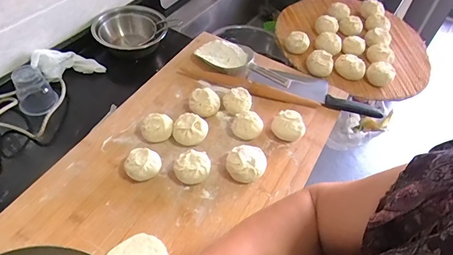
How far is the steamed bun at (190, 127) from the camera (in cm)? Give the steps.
Endpoints: (172, 129), (208, 129)
Physical size ≈ 6.8 cm
Size in pixels = 208 - 172 = 36 px
Focal length ≈ 340 px
Depth = focal length * physical size / size in pixels = 340 * 6.8 / 36 = 64.2 cm
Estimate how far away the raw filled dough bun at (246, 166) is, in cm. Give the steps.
Endpoints: (225, 164), (267, 164)
Physical size ≈ 7.5 cm
Size in pixels = 267 - 225 = 42 px
Depth = focal length * physical size / size in pixels = 340 * 7.5 / 42 = 60.7 cm
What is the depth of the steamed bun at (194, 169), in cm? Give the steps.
Endpoints: (172, 167), (211, 167)
Physical size ≈ 6.7 cm
Size in pixels = 211 - 172 = 39 px
Depth = focal length * physical size / size in pixels = 340 * 6.7 / 39 = 58.4 cm
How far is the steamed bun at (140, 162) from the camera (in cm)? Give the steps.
Endpoints: (123, 164), (162, 164)
Physical size ≈ 6.7 cm
Size in pixels = 162 - 123 = 39 px
Depth = focal length * physical size / size in pixels = 340 * 6.7 / 39 = 58.4 cm
